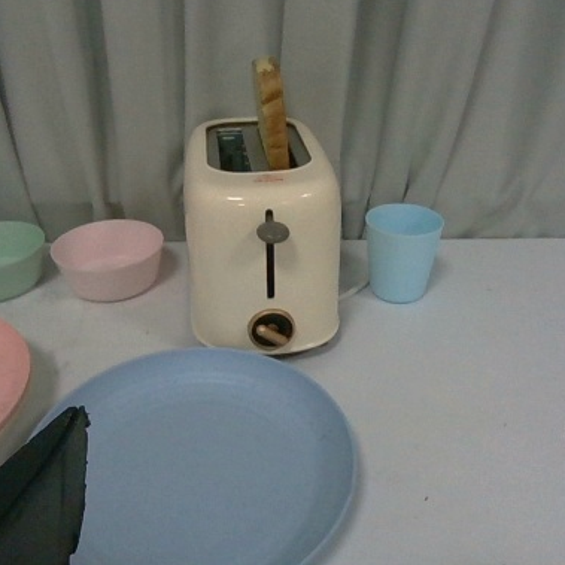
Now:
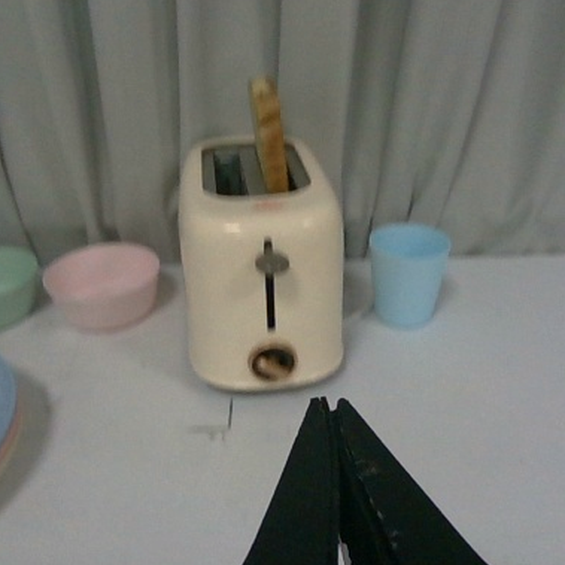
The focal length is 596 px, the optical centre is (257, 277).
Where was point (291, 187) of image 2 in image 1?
[292, 162]
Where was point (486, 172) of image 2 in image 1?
[480, 156]
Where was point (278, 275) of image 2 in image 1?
[278, 245]
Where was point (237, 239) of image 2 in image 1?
[240, 210]
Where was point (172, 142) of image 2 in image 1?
[177, 121]
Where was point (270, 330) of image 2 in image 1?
[270, 298]
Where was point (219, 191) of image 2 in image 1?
[223, 166]
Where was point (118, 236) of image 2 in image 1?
[123, 212]
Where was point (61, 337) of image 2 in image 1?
[68, 307]
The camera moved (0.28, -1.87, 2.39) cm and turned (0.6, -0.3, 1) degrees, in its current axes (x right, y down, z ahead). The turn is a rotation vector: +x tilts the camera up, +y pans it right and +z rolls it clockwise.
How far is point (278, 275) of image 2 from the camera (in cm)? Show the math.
In image 1: (278, 245)
Lens distortion: small
Without the rotation = (278, 245) rotated by (-0.6, 0.3, -1) degrees = (281, 251)
Parallax in y = 251 − 275 = -24 px
Pixels from centre = 251 − 277 = -26 px
Depth = (focal length × move down − pixels from centre × move ahead) / parallax = (596 × (-1.87) − (-26) × 2.39) / (-24) = (-1114.52 − (-62.14)) / (-24) = -1052.38 / (-24) = 43.8 cm
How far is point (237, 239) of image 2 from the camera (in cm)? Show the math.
In image 1: (240, 210)
Lens distortion: small
Without the rotation = (240, 210) rotated by (-0.6, 0.3, -1) degrees = (242, 217)
Parallax in y = 217 − 239 = -22 px
Pixels from centre = 217 − 277 = -60 px
Depth = (focal length × move down − pixels from centre × move ahead) / parallax = (596 × (-1.87) − (-60) × 2.39) / (-22) = (-1114.52 − (-143.4)) / (-22) = -971.12 / (-22) = 44.1 cm
